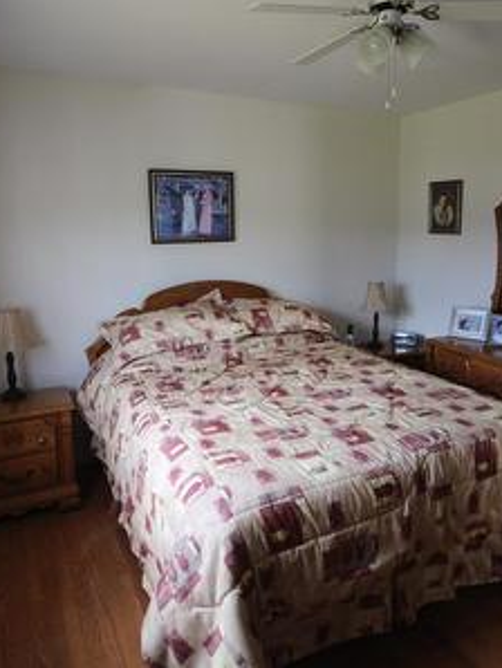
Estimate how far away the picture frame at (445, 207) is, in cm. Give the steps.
Opposite edges: (446, 179), (445, 235)
Physical size ≈ 39.7 cm
Size in pixels = √((446 - 445)² + (235 - 179)²) = 56 px
Focal length ≈ 530 px
Depth = focal length × physical size / size in pixels = 530 × 39.7 / 56 = 375.7 cm
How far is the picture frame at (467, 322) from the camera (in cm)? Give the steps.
Opposite edges: (451, 324), (489, 324)
Physical size ≈ 24.7 cm
Size in pixels = 489 - 451 = 38 px
Depth = focal length × physical size / size in pixels = 530 × 24.7 / 38 = 344.5 cm
